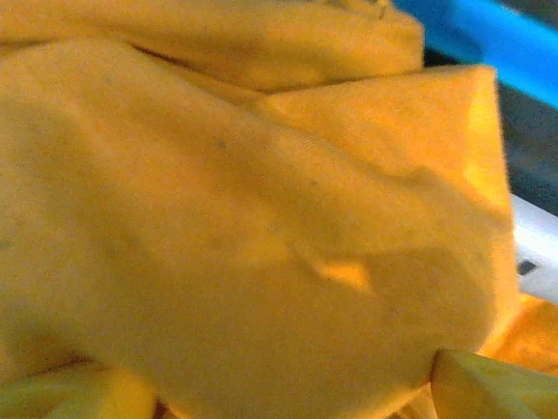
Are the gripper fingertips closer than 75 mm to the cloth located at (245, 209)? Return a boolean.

true

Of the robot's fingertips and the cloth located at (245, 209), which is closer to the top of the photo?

the cloth located at (245, 209)

